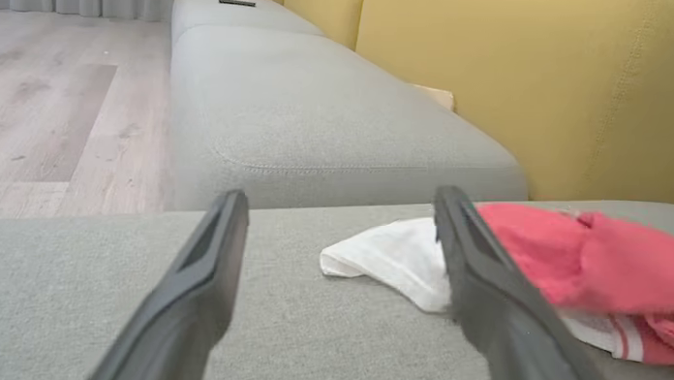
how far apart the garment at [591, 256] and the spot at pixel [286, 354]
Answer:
Approx. 19.7 cm
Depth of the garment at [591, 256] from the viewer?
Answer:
Approx. 29.5 cm
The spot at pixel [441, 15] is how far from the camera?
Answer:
Approx. 116.5 cm
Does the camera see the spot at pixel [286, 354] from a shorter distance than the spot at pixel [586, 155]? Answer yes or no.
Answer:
Yes
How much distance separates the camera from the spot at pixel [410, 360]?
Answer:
Approx. 29.8 cm
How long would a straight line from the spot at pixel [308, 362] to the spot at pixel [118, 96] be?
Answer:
Approx. 178.8 cm
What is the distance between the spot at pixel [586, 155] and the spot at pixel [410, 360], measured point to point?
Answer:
Approx. 62.7 cm
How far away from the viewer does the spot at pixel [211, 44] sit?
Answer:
Approx. 121.4 cm
